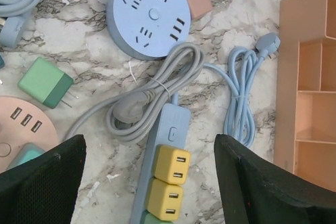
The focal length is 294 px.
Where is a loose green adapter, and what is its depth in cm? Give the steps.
Location: (44, 81)
Edge pixels: (28, 70), (63, 95)
Size in the image = √((63 − 28)² + (95 − 70)²) = 43 px
True size ≈ 4.5 cm
Distance from the camera = focal length × true size ÷ size in the image = 294 × 4.5 ÷ 43 = 30.8 cm
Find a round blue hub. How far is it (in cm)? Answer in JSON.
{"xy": [149, 15], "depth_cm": 36.7}
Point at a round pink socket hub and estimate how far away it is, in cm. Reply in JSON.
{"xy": [10, 134], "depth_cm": 29.7}
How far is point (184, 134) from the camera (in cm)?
39.3
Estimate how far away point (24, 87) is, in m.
0.31
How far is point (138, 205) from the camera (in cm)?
37.3
